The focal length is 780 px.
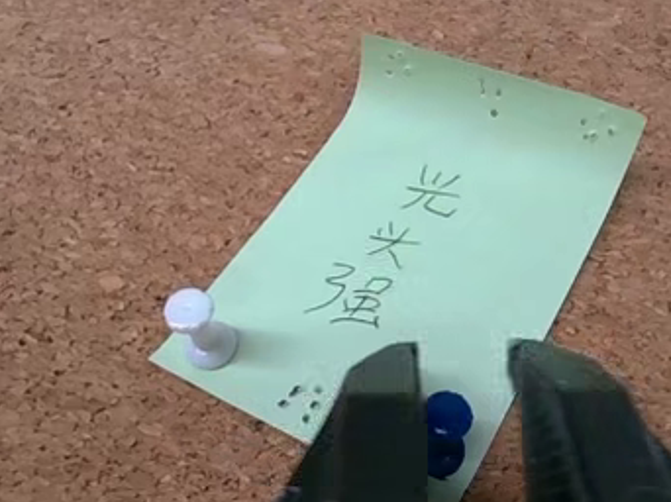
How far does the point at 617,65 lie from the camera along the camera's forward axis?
0.15 metres

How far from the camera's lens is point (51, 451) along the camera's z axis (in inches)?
4.24

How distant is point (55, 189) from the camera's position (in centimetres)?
14.0

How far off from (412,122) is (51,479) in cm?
8.6

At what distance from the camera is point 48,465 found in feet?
0.35

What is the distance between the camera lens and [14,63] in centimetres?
16.4

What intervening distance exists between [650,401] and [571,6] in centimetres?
9.6

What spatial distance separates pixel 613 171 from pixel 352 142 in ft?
0.15

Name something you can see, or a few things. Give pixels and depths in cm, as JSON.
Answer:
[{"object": "blue pushpin", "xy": [446, 414], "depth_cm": 9.4}, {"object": "white pushpin", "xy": [195, 324], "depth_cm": 10.5}, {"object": "green note", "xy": [436, 250], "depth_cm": 12.5}]

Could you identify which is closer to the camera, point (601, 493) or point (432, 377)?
point (601, 493)

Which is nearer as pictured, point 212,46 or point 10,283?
point 10,283

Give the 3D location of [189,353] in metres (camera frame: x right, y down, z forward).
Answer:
(-0.021, 0.015, 0.114)

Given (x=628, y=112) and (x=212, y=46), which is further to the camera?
(x=212, y=46)

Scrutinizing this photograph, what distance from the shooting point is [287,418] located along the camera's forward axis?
0.354 ft

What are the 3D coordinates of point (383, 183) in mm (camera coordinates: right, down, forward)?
(9, -12, 136)

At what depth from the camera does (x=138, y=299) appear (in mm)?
124

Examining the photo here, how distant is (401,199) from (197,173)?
0.04m

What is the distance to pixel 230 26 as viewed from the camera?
16.9 centimetres
